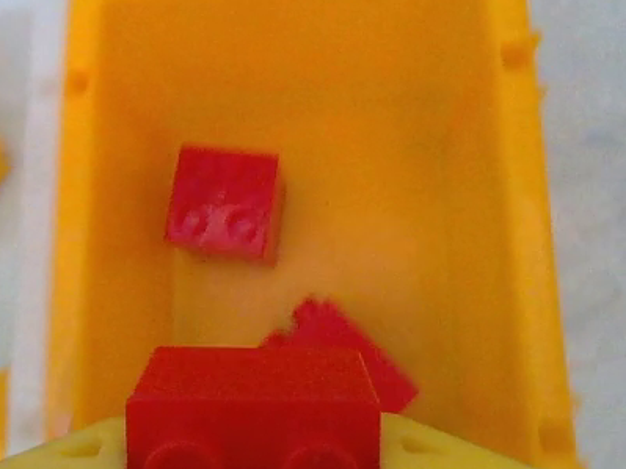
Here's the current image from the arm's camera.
The distance from the camera to pixel <491, 174> is sixteen centimetres.
Looking at pixel <575, 29> and pixel <35, 323>, the camera sits closer to pixel <35, 323>.
Between pixel <280, 424> and pixel <237, 130>, the one lying at greater depth is pixel <237, 130>.
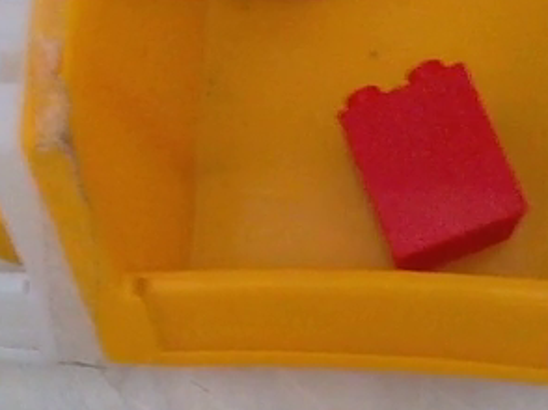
The distance from the camera to pixel <69, 4> is fourteen centimetres.
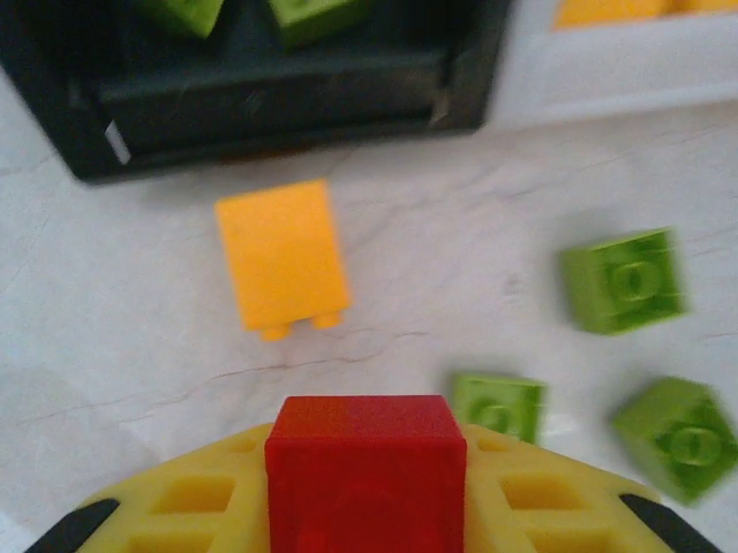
The distance from the camera to pixel <434, 376> is seventeen centimetres.
